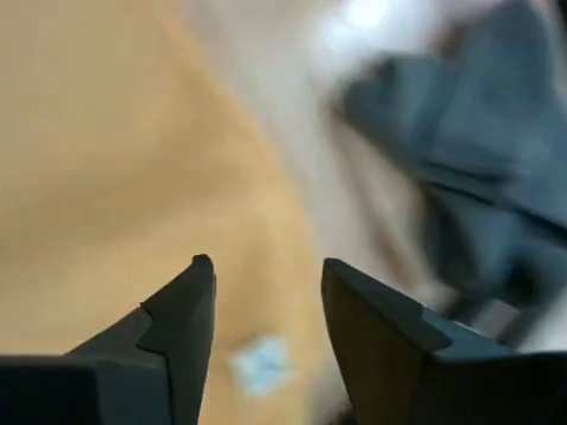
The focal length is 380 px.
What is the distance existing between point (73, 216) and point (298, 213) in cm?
13.2

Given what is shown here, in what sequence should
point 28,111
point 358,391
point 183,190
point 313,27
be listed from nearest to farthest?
point 358,391 → point 28,111 → point 183,190 → point 313,27

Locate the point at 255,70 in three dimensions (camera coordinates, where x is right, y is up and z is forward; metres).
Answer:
(-0.017, 0.087, 0.234)

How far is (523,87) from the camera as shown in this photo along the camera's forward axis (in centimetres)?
28.8

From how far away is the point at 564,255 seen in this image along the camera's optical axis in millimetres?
274

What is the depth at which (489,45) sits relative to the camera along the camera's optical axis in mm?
288

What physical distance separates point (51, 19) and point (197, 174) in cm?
10.5

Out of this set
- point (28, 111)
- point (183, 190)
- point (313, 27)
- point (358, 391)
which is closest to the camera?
point (358, 391)

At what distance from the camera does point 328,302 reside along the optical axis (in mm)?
102

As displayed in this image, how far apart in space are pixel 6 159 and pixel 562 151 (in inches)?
14.85

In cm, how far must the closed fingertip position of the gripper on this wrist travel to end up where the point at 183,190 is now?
12.0

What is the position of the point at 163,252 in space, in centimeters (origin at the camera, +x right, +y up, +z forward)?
(-6.6, -2.2, 20.5)

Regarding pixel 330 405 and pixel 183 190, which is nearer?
pixel 183 190

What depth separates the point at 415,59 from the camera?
26.9cm

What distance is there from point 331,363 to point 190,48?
8.60 inches

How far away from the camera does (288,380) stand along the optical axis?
0.25 metres

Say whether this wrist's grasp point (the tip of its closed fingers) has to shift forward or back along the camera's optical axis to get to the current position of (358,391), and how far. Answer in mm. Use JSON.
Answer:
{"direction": "back", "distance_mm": 25}

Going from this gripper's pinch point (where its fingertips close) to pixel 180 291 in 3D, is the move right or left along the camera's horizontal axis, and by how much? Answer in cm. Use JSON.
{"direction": "left", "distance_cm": 2.1}

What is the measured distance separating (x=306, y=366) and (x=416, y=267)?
11.6cm

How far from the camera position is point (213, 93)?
22.0cm

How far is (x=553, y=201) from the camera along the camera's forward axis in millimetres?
282

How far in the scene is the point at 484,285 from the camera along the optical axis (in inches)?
10.71

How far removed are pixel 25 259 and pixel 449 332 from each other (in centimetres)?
18.3

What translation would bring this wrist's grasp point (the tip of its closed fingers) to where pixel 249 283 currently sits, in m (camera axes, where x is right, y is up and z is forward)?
(-0.020, -0.024, 0.123)

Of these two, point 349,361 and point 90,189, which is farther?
point 90,189

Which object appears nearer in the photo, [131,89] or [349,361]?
[349,361]

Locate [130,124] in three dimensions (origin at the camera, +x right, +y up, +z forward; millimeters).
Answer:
(-81, 47, 196)
